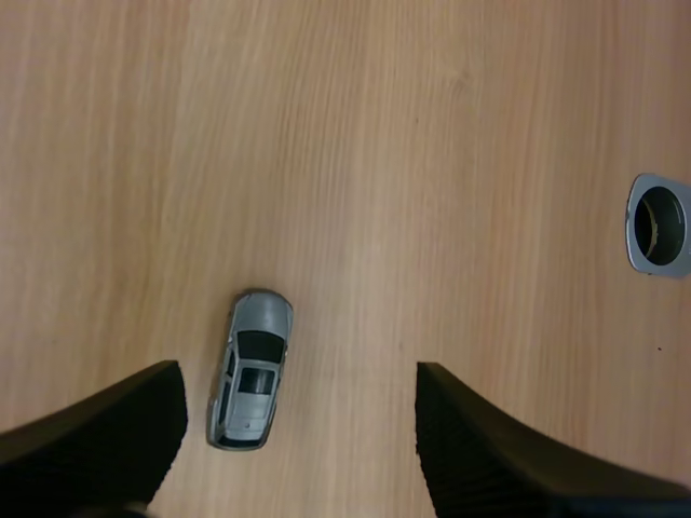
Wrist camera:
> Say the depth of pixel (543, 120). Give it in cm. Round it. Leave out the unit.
25
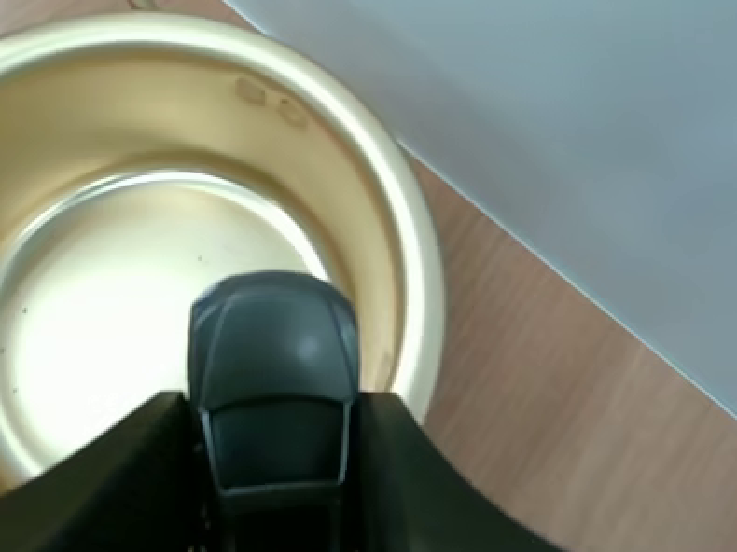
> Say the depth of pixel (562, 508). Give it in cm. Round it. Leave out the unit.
25
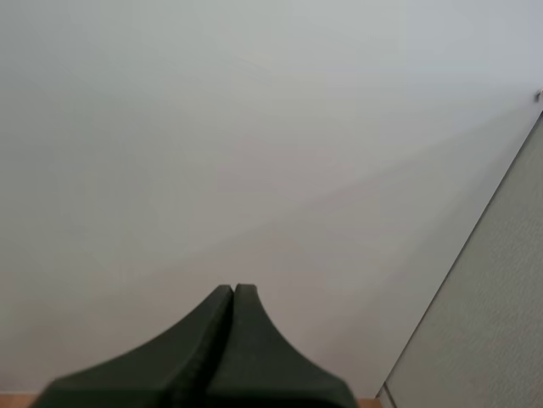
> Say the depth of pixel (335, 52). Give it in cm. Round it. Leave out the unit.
36
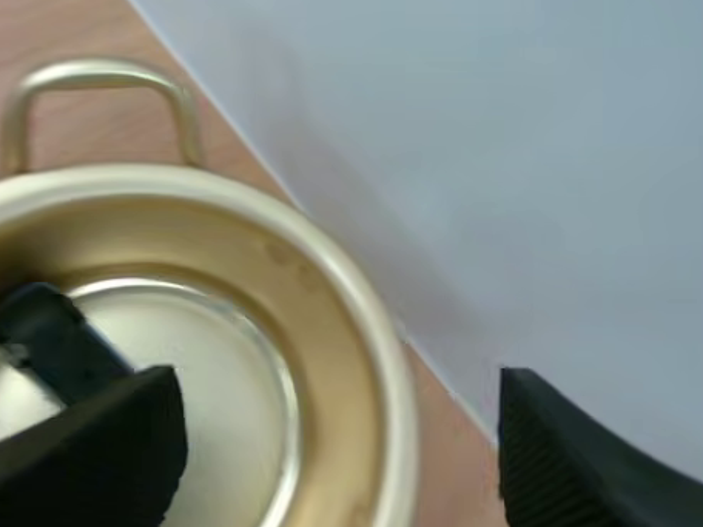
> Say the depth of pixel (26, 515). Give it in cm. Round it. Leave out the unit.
8
